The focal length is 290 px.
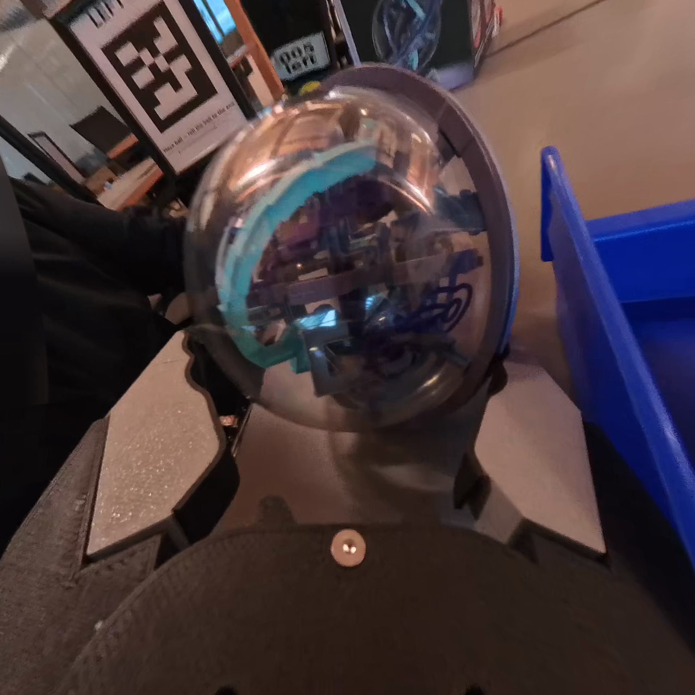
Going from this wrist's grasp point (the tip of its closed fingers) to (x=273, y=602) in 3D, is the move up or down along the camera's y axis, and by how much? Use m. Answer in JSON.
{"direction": "down", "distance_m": 0.052}

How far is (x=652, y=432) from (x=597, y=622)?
0.036 meters

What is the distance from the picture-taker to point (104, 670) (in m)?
0.038

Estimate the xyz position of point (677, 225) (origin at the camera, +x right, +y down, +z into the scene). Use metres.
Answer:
(0.150, -0.055, 0.132)

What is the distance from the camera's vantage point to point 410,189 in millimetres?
95

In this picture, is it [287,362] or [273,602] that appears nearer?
[273,602]

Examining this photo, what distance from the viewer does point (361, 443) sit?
0.622 feet

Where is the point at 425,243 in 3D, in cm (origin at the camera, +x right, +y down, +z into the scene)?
(2.6, -3.4, 9.7)

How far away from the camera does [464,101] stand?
40.2 cm

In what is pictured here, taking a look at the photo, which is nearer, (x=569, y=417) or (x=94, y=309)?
(x=569, y=417)

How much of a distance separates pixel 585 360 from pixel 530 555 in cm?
8.4

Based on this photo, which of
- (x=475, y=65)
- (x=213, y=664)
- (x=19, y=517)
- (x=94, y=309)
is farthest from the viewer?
(x=475, y=65)

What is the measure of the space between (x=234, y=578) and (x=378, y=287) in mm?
84

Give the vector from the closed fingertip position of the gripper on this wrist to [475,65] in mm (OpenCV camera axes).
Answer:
(185, -393, 268)

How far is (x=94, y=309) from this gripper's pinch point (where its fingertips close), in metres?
0.322

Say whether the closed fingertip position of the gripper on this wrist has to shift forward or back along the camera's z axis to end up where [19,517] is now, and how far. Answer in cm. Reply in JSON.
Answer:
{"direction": "forward", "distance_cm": 8.2}

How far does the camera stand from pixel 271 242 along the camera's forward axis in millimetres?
102

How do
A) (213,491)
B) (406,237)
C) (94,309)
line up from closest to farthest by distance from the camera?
(213,491), (406,237), (94,309)

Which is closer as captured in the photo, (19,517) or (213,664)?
(213,664)

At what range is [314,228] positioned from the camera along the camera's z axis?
0.100 m

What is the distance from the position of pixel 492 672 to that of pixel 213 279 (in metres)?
0.122

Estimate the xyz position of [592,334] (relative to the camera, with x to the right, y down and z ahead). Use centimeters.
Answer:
(7.4, -0.4, 8.8)

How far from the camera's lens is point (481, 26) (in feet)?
1.373

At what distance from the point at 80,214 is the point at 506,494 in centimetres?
49.2

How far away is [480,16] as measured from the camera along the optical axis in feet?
1.354

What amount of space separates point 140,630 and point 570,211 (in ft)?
0.469

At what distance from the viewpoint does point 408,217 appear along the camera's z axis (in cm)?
9.6
